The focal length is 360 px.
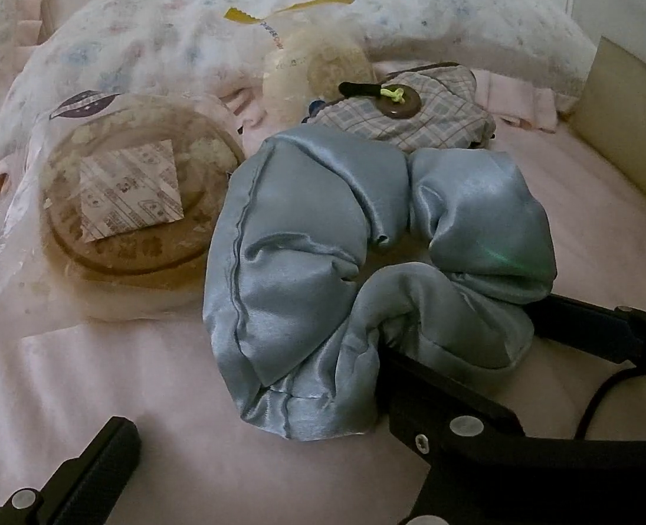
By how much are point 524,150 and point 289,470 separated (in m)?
0.23

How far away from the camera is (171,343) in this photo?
0.327 feet

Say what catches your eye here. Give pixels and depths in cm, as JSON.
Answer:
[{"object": "pink sheet", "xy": [52, 417], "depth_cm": 7.7}]

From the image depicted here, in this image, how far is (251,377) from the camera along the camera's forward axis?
86 millimetres

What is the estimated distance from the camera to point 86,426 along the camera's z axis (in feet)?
0.25

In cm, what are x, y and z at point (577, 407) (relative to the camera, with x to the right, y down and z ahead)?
(8.8, 4.4, 9.2)

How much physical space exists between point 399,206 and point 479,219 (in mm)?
26

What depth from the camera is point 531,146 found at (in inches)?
8.18

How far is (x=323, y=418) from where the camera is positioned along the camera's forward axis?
0.08 metres

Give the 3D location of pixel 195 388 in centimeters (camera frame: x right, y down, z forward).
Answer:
(-3.5, 3.4, 9.0)

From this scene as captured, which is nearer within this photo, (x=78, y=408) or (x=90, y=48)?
(x=78, y=408)

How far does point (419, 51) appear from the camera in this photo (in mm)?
276

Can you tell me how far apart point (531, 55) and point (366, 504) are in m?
0.36

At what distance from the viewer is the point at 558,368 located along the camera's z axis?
0.338 ft

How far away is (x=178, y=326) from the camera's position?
105 millimetres

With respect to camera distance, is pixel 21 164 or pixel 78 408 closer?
pixel 78 408

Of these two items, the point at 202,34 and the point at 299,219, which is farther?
the point at 202,34

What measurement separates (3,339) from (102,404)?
0.196 feet
